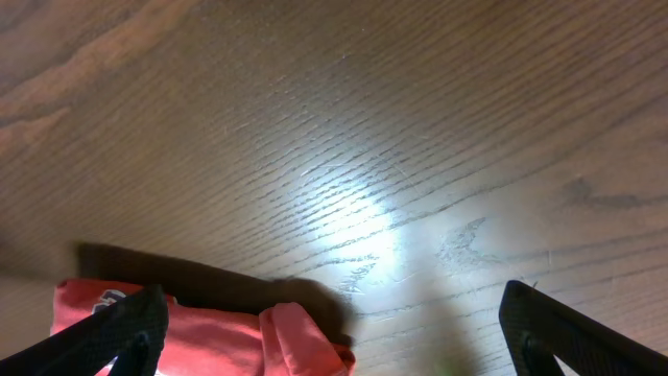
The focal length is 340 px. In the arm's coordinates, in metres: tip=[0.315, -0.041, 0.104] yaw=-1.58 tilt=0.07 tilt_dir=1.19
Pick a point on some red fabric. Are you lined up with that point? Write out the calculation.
Red fabric: pixel (221, 343)
Going straight down, the gripper lands at: (344, 167)
Offset right in the picture ~ -0.084 m
Offset up in the picture ~ -0.125 m
Picture right, in the arm's axes = (cos(yaw), sin(yaw)) = (cos(-1.58), sin(-1.58)) = (-0.009, -1.000)
Picture up, in the arm's axes = (-sin(yaw), cos(yaw)) = (1.000, -0.009)
Move = offset right * picture right + offset up * picture up = -0.084 * (-0.009, -1.000) + (-0.125) * (1.000, -0.009) = (-0.124, 0.085) m
Goal = tip + move = (0.315, -0.041) + (-0.124, 0.085) = (0.191, 0.044) m
Length of the move = sqrt((-0.124)**2 + 0.085**2) = 0.150 m
Lined up (within 0.02 m)? 0.150 >= 0.02, so no
